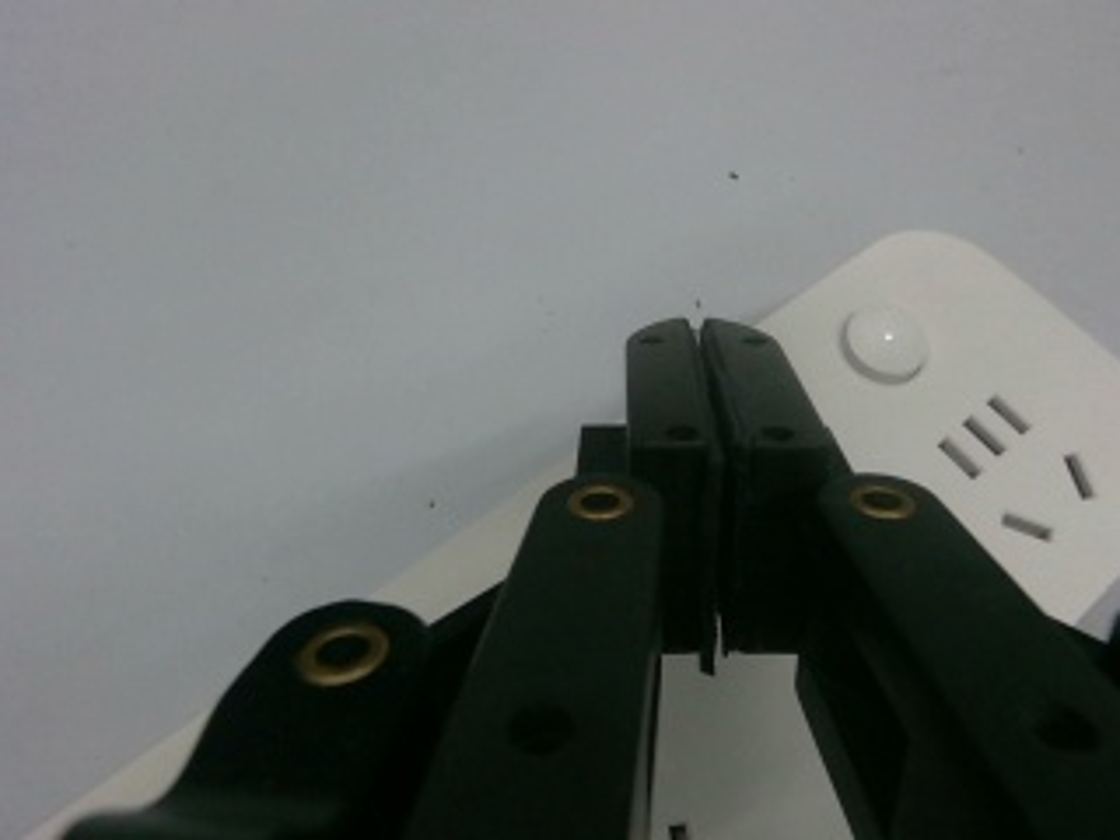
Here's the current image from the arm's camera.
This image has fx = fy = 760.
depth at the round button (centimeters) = 13
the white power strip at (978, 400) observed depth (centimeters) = 13
